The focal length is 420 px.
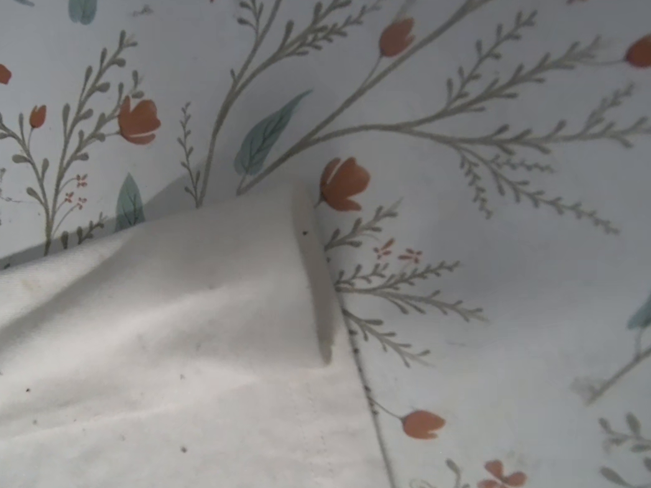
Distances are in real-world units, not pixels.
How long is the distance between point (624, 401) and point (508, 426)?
0.029 metres

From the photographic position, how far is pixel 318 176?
0.140 meters

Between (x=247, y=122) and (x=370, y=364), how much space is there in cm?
8.4

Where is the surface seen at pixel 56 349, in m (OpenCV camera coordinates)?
(-0.103, 0.037, 0.139)

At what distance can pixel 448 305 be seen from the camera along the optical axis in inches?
5.47

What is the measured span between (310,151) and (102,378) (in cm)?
10.7

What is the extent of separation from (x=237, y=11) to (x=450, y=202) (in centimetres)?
8.8

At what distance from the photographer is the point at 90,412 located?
14.1 centimetres

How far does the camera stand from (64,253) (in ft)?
0.461

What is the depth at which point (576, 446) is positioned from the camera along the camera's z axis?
138mm

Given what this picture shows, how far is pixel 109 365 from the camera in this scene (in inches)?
5.40

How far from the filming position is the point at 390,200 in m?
0.139

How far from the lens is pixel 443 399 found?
139mm

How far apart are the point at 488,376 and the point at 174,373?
0.325 feet

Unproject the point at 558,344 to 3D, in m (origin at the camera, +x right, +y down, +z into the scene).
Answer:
(0.064, 0.028, 0.138)

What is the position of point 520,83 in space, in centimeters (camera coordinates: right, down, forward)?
(5.1, -4.1, 13.9)

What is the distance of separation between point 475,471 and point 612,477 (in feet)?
0.113

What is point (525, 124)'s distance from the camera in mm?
139
